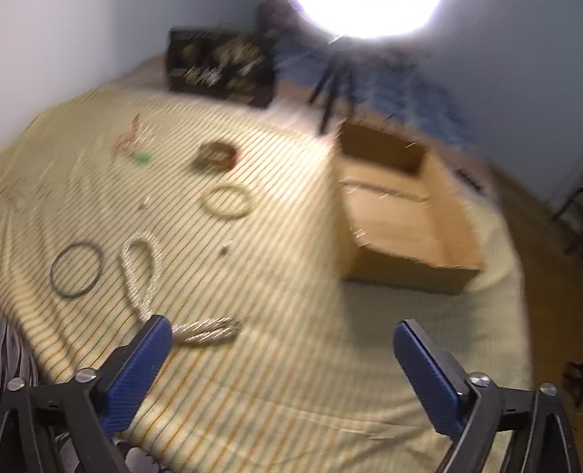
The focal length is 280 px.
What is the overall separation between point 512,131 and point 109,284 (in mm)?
2117

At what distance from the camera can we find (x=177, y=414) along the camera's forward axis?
18.1cm

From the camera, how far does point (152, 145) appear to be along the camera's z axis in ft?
1.263

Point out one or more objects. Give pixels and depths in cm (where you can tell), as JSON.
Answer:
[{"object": "dark ring", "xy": [76, 270]}, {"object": "open cardboard box", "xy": [397, 234], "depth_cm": 35.3}]

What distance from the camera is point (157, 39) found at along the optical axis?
60.4 cm

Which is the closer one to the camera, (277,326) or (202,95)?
(277,326)

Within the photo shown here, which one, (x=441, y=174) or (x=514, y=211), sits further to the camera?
(x=514, y=211)

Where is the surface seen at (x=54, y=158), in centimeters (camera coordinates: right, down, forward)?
(-38.4, -12.8, 32.5)

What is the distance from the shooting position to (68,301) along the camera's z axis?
21.4 centimetres

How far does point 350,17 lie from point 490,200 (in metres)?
0.460

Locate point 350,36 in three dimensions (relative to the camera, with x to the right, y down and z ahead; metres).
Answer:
(0.112, -0.365, 0.413)

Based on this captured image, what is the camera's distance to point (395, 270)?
0.266m

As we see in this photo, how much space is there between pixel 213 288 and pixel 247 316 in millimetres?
43

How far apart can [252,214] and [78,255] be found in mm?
213

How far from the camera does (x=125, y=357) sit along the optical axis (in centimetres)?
7.3

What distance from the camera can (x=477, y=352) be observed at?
0.875ft

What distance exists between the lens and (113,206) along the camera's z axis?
0.982ft

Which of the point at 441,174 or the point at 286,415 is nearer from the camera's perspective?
the point at 286,415
